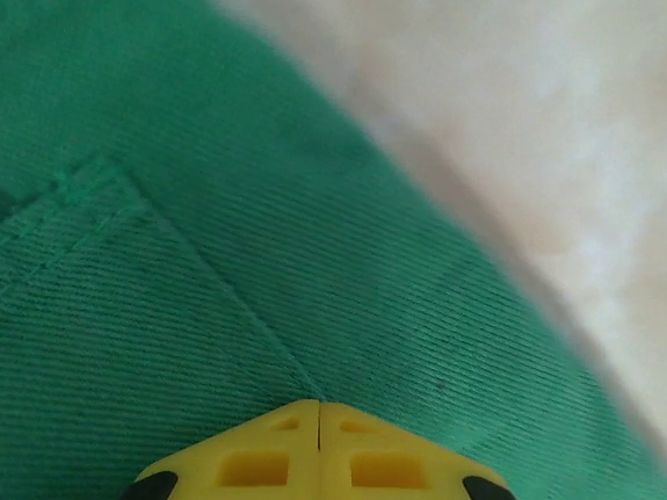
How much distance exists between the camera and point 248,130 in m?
0.10

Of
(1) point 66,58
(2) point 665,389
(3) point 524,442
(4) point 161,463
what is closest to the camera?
(4) point 161,463

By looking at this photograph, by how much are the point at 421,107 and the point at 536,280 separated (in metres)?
0.06

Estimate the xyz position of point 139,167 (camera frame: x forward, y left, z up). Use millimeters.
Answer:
(89, 38, 16)

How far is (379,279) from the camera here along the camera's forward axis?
0.334 ft

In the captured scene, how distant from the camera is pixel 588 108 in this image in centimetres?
12.8

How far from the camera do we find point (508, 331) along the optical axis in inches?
4.43

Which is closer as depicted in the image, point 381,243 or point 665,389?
point 381,243

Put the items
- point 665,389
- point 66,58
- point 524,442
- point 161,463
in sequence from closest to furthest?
point 161,463
point 66,58
point 524,442
point 665,389

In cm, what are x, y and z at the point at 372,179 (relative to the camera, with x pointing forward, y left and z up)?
(10.6, -0.9, 1.6)

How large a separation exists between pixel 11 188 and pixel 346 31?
0.254 ft

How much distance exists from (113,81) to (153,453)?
0.07m

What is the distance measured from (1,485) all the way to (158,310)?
3.8cm

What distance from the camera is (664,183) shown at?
0.14 metres

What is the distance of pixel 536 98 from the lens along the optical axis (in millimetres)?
123

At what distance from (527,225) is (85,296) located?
11.0 centimetres

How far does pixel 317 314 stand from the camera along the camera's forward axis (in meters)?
0.10

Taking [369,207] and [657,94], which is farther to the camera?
[657,94]

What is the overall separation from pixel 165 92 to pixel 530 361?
105mm

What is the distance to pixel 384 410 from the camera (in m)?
0.10

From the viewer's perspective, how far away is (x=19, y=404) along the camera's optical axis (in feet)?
0.25

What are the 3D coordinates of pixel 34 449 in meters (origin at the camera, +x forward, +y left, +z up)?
(0.076, 0.052, -0.035)

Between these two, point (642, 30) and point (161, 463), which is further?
point (642, 30)
